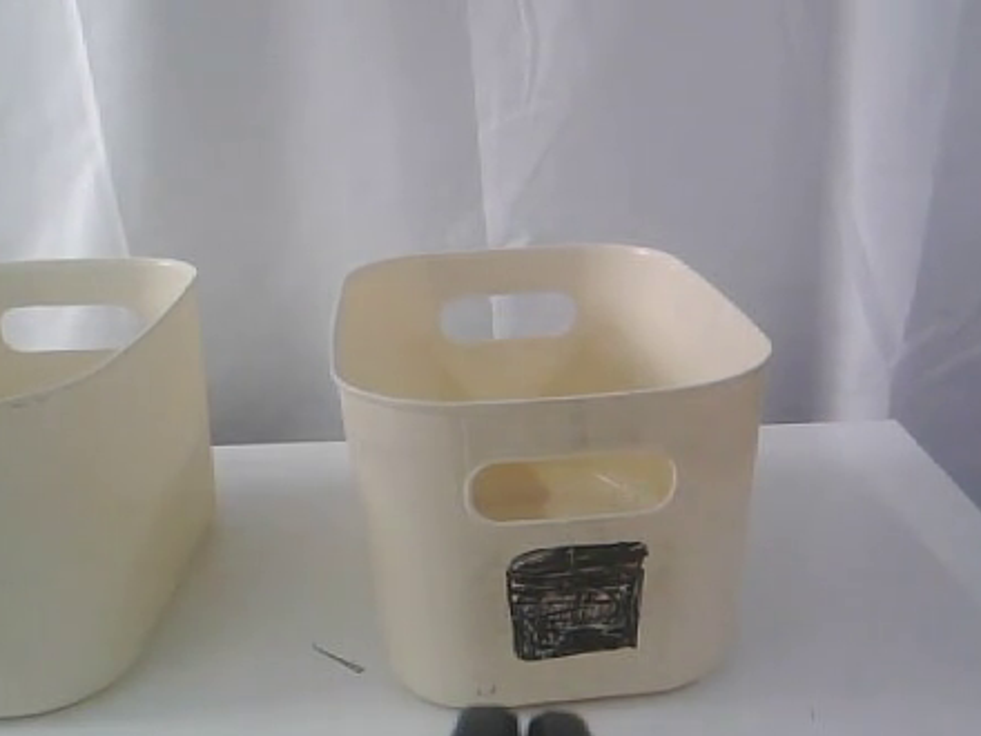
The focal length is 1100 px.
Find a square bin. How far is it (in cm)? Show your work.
Pixel: (549, 444)
Edges: (359, 487), (753, 464)
Size in the image = sqrt((753 - 359)^2 + (487 - 464)^2) = 395 px
Actual size ≈ 14.8 cm
Depth = focal length * actual size / size in the image = 1100 * 14.8 / 395 = 41.2 cm
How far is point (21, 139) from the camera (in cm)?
72.1
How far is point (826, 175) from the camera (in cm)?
74.3
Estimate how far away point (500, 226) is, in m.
0.744
